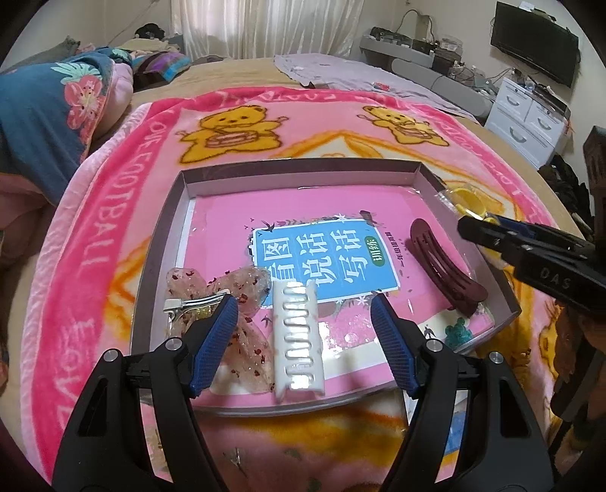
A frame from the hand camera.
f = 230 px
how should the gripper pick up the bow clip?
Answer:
Grip it gently by the metal clip so the sheer fabric doesn't get crushed or snagged.
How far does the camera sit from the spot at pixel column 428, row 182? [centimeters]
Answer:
approx. 26.3 centimetres
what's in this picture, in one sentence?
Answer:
A gripper is over a shallow box on a pink teddy-bear blanket, with a sheer bow clip, a white ridged plastic item and a dark red hair clip in the box.
